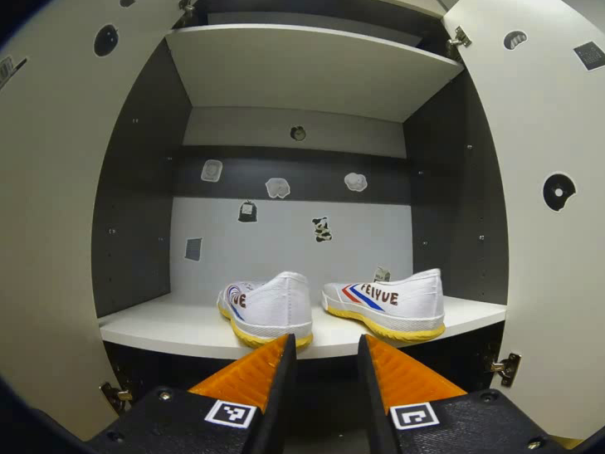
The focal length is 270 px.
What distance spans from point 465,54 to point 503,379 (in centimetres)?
55.2

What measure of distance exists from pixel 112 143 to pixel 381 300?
342mm

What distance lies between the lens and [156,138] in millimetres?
349

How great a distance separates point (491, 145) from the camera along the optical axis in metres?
0.277

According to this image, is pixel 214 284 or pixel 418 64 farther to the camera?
pixel 214 284

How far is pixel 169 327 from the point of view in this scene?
9.35 inches

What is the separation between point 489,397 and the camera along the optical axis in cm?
5.8

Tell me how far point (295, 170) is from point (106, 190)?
343 mm

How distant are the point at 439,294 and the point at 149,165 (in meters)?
0.411

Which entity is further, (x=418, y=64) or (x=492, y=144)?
(x=418, y=64)

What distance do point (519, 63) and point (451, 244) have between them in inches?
13.38

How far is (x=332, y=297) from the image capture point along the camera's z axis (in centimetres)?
32.0

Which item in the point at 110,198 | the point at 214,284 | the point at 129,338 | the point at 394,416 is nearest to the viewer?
the point at 394,416

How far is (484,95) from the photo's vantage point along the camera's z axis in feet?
0.878

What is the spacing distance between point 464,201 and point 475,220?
4.2 cm

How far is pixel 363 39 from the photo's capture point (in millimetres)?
289

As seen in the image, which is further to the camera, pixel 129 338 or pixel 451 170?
pixel 451 170

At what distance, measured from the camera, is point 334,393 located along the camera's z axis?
383 mm

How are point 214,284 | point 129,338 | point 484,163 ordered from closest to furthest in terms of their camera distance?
point 129,338 < point 484,163 < point 214,284

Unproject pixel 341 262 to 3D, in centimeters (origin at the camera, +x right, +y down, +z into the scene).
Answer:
(7.4, 7.8, 49.9)

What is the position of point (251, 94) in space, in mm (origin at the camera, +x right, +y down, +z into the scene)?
(-105, -289, 450)

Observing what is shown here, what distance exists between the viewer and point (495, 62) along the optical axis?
22.4cm

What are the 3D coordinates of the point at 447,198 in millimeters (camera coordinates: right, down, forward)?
(243, -54, 397)
